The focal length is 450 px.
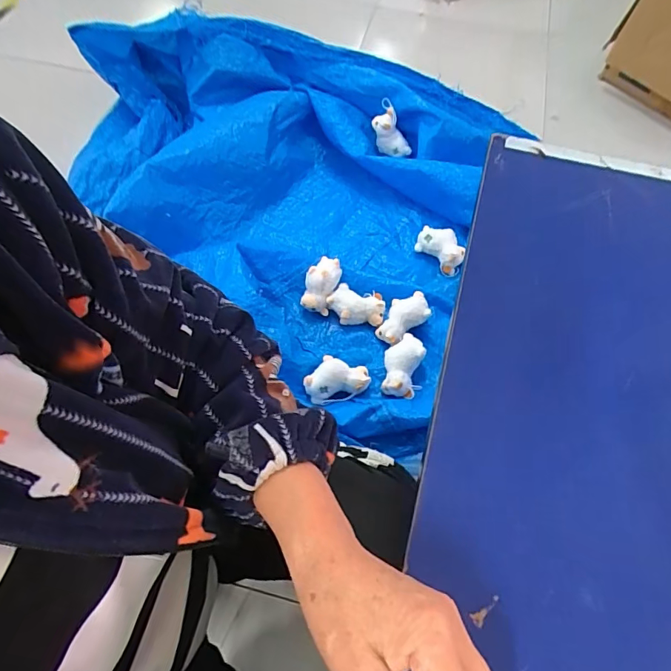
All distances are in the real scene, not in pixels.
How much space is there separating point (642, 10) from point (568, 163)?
1.284 m

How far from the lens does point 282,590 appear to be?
74.6 centimetres

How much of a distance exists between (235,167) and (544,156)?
2.272 feet

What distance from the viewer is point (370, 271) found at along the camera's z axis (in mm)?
1016

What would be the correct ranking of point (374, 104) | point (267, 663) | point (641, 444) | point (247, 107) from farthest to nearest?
1. point (374, 104)
2. point (247, 107)
3. point (267, 663)
4. point (641, 444)

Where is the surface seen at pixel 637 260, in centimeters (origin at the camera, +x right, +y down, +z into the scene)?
(26.7, -6.7, 39.5)

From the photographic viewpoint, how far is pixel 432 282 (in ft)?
3.408

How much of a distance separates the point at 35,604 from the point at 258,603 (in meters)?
0.614

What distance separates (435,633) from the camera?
205 millimetres

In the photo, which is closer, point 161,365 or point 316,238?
point 161,365

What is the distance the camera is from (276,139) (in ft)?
3.375

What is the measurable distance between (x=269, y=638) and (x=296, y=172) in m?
0.980

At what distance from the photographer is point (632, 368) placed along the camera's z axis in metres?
0.366

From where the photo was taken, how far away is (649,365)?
0.365 meters

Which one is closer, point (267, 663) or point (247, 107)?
point (267, 663)

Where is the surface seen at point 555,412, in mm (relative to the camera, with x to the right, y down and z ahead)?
(172, 60, 349)

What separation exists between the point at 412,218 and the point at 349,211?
0.155 m

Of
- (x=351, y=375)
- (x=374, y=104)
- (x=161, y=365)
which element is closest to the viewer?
(x=161, y=365)

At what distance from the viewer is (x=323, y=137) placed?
3.595 ft

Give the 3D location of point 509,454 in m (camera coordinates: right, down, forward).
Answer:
(0.130, 0.089, 0.335)

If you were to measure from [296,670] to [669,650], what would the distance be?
567 millimetres

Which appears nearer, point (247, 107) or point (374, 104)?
point (247, 107)

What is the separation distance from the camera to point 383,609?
0.704 ft
